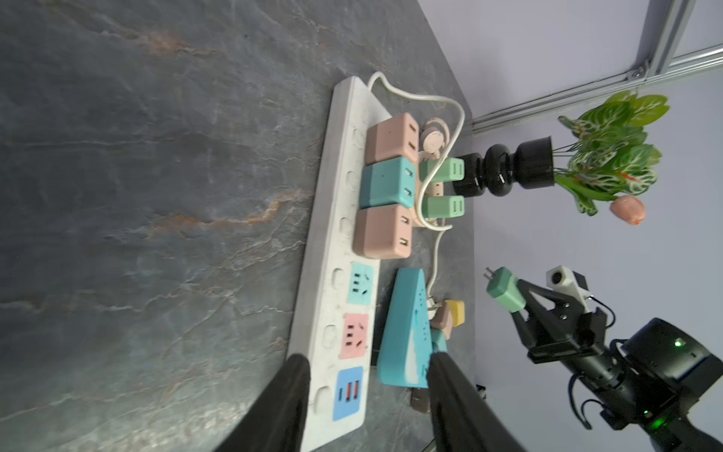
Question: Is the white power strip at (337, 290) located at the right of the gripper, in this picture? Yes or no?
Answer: No.

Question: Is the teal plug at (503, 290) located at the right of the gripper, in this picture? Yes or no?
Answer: Yes.

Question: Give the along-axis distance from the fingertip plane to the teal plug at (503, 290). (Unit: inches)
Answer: ~8.4 inches.

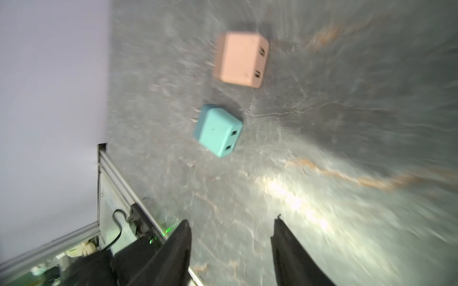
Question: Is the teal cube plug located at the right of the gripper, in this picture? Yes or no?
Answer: No.

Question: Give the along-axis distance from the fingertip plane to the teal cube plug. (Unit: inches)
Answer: ~3.6 inches.

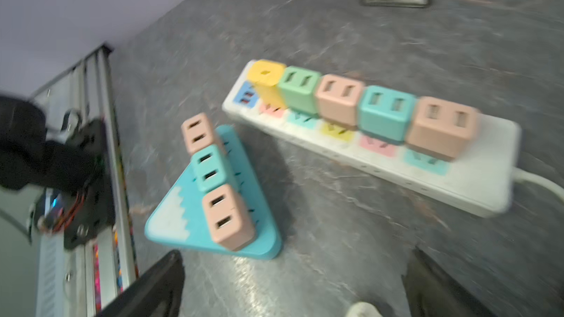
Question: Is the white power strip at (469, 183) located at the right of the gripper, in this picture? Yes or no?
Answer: Yes.

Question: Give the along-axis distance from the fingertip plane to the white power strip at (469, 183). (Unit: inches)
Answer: ~3.7 inches.

